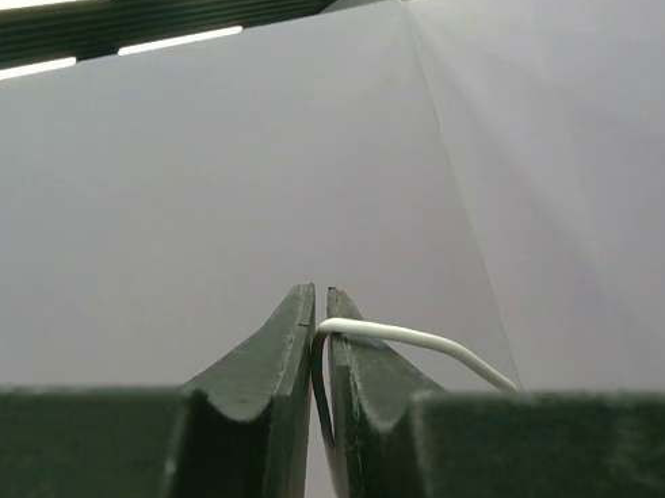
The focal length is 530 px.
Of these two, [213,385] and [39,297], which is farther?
[39,297]

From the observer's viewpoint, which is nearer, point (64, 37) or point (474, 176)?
point (474, 176)

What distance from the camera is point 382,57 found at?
982 mm

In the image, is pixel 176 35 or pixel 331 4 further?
pixel 331 4

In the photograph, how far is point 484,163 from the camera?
3.271 ft

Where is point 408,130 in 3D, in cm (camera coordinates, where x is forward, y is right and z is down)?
(100.7, 14.4, -22.5)

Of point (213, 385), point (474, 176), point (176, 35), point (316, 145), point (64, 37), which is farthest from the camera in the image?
point (176, 35)

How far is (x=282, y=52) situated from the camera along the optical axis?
0.877 meters

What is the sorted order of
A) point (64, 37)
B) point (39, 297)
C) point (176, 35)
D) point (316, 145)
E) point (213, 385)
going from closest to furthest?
1. point (213, 385)
2. point (39, 297)
3. point (316, 145)
4. point (64, 37)
5. point (176, 35)

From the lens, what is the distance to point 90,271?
70.4 centimetres

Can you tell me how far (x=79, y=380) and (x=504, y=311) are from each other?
2.640 feet

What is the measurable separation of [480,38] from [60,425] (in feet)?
3.238

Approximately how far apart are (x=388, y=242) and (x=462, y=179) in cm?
21.8

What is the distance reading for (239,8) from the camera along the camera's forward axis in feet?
13.424

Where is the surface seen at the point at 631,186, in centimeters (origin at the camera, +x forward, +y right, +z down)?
(80.4, 45.5, -9.6)

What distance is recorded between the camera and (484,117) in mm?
959

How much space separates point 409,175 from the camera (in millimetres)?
1004

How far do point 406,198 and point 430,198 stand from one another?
0.058 m

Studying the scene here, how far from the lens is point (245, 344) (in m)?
0.098

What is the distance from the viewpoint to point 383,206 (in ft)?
3.176

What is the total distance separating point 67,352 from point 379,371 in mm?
702

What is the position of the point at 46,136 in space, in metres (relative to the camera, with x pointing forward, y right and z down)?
(0.686, -0.376, -0.149)

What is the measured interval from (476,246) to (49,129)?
0.794m
